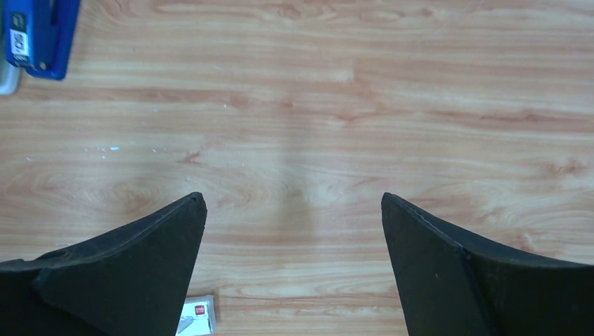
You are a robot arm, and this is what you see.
Question: Tell me the distance from the viewpoint to the spot at 340,267. Give it in cm.
Answer: About 30cm.

Question: Tell me the distance from the viewpoint to the spot at 205,241. Give it in cm.
Answer: About 29cm.

Question: Tell me the distance from the viewpoint to the spot at 57,240. Give it in cm.
Answer: About 28cm.

Question: Tell me the distance from the viewpoint to the spot at 89,170. Give it in cm.
Answer: About 29cm.

Question: Tell me the distance from the viewpoint to the spot at 242,22. Give it in cm.
Answer: About 31cm.

Question: Tell me the distance from the viewpoint to the spot at 450,129. Give it in cm.
Answer: About 32cm.

Question: Distance of the spot at 492,29 from camera < 20cm? (Y/N)
Answer: N.

Question: how far the spot at 205,241 from the spot at 89,170
Give it in cm.
Answer: About 13cm.

